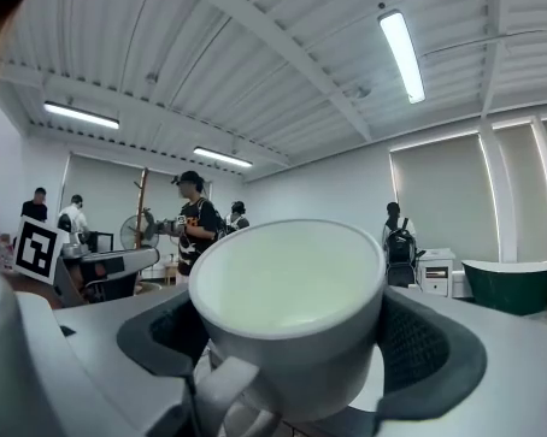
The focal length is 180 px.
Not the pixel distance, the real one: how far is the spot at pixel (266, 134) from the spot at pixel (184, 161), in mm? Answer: approx 2707 millimeters
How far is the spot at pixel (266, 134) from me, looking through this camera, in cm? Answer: It's about 331.5 centimeters away.
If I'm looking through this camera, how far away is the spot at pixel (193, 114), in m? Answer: About 2.667 meters from the camera.
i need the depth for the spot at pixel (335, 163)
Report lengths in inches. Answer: Roughly 146.0 inches from the viewpoint.
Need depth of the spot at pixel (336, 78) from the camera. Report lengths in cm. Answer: Looks like 180.7 centimeters.
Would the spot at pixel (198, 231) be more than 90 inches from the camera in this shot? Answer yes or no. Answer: no
